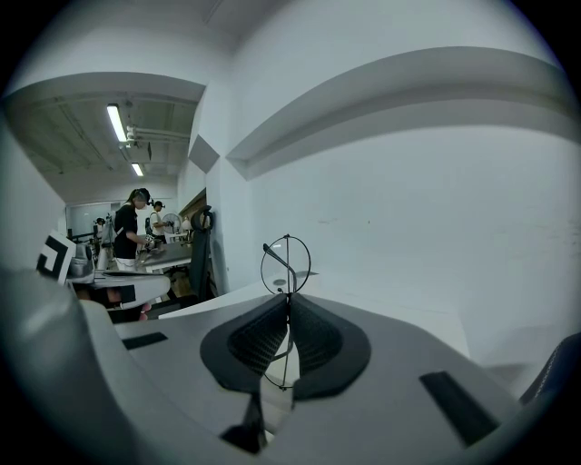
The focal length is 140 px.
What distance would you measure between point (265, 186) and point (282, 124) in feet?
1.10

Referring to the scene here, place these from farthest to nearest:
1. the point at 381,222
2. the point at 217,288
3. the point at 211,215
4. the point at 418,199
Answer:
the point at 217,288
the point at 211,215
the point at 381,222
the point at 418,199

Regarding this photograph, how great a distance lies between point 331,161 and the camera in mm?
456

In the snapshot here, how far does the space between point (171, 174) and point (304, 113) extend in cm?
548.2

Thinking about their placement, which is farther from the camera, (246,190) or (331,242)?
(246,190)

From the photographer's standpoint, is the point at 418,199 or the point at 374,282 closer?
the point at 418,199

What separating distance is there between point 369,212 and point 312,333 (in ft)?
1.36

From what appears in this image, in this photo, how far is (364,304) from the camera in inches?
16.30

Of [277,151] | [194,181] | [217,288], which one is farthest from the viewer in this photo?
[194,181]

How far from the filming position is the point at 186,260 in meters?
1.11

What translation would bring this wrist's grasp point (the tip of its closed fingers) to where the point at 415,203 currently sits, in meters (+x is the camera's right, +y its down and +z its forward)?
(0.348, -0.130, 0.195)

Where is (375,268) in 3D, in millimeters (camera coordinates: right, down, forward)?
(274, 122, 405)

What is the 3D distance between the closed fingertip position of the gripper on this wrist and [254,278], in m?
0.95

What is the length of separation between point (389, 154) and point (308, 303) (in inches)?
17.96

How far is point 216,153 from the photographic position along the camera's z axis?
2.426ft

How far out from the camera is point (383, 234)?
0.38 meters

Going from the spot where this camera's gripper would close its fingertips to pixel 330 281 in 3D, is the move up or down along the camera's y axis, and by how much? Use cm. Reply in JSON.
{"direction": "down", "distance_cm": 15.5}

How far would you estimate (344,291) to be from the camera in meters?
0.49

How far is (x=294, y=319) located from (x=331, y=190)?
0.46 metres

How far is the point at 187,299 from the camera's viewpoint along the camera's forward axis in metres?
0.86

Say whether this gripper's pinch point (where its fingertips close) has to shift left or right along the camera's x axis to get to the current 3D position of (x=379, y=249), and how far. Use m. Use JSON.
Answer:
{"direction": "right", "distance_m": 0.282}

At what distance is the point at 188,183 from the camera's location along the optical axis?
6.943 feet

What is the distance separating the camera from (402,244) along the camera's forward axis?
340 mm

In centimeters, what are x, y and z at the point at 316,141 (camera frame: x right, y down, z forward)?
(9.4, -35.7, 48.1)

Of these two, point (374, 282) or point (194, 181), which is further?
point (194, 181)

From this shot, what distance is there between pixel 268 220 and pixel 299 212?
0.759ft

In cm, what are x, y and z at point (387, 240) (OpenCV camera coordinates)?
(29.0, 2.7, 37.1)
